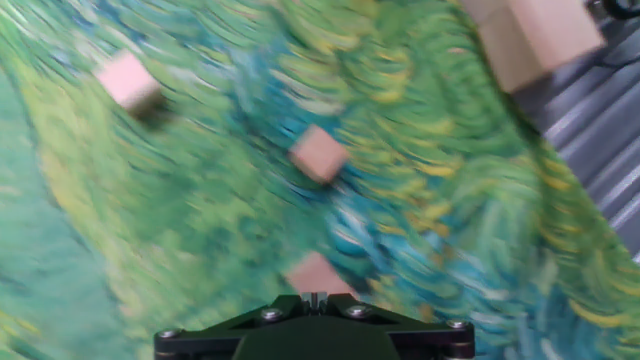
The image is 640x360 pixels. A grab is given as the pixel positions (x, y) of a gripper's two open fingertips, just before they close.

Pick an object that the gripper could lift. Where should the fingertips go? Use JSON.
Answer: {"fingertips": [[289, 134], [340, 179]]}

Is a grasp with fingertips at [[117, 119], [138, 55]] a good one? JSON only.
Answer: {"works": true}

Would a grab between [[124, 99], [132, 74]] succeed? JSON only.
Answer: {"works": false, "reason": "too_narrow"}

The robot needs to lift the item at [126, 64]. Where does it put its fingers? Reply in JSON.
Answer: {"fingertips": [[103, 108], [160, 67]]}

